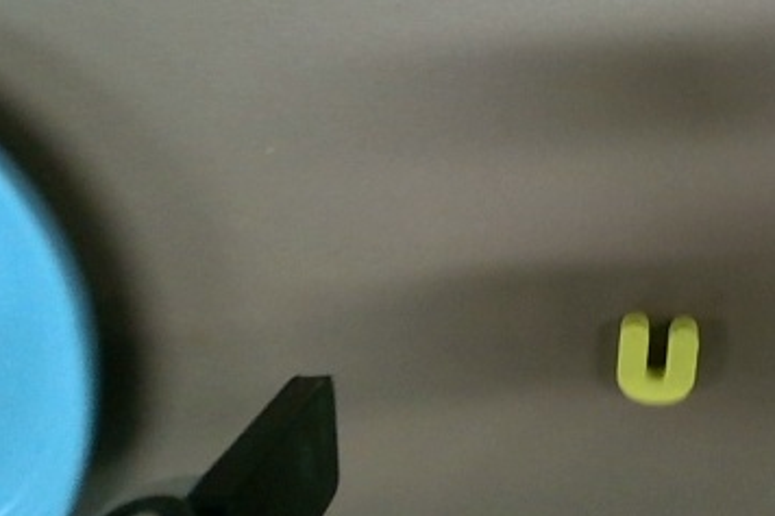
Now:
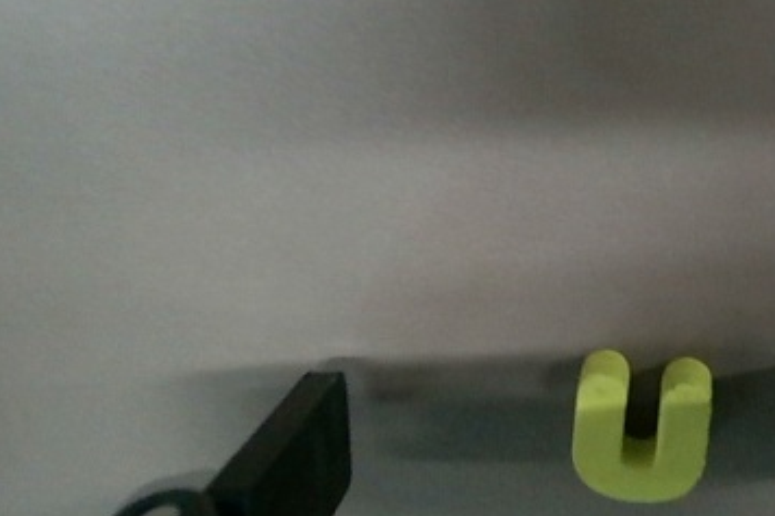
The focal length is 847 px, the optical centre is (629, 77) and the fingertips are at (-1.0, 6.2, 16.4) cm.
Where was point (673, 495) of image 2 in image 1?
[675, 399]
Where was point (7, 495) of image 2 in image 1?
[260, 389]
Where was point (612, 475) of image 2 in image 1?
[640, 387]
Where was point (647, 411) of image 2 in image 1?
[660, 349]
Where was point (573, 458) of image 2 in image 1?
[617, 378]
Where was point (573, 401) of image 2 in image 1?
[616, 345]
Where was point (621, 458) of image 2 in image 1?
[645, 377]
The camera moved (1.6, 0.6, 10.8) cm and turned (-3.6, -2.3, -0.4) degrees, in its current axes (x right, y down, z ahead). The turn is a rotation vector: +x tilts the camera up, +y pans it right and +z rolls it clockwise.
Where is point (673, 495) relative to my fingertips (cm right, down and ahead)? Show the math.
In image 1: (675, 399)
Lens distortion: small
Without the rotation = (675, 399) rotated by (3.6, 2.3, 0.4) degrees = (706, 341)
Shift in y = 341 - 495 = -154 px
Pixels from centre = 341 - 77 = 264 px
Depth = (focal length * move down - pixels from centre * move ahead) / shift = (847 * 0.6 - 264 * 10.8) / (-154) = (508.2 - 2851.2) / (-154) = -2343 / (-154) = 15.2 cm
Right of the camera = (x - centre x) * depth / focal length = (673 - 629) * 15.2 / 847 = 0.8 cm
Down from the camera = (y - centre y) * depth / focal length = (495 - 77) * 15.2 / 847 = 7.5 cm
From the fingertips = (right, down, depth) - fingertips = (0.8, 7.5, 15.2) - (-1.0, 6.2, 16.4) = (1.8, 1.3, -1.2) cm
Between the fingers? maybe
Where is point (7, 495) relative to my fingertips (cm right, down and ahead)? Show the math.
In image 1: (260, 389)
Lens distortion: small
Without the rotation = (260, 389) rotated by (3.6, 2.3, 0.4) degrees = (305, 323)
Shift in x = 305 - 7 = 298 px
Pixels from centre = 305 - 629 = -324 px
Depth = (focal length * move right - pixels from centre * move ahead) / shift = (847 * 1.6 - (-324) * 10.8) / 298 = (1355.2 - (-3499.2)) / 298 = 4854.4 / 298 = 16.3 cm
Right of the camera = (x - centre x) * depth / focal length = (7 - 629) * 16.3 / 847 = -12.0 cm
Down from the camera = (y - centre y) * depth / focal length = (495 - 77) * 16.3 / 847 = 8.0 cm
From the fingertips = (right, down, depth) - fingertips = (-12.0, 8.0, 16.3) - (-1.0, 6.2, 16.4) = (-11.0, 1.8, -0.1) cm
Between the fingers? no
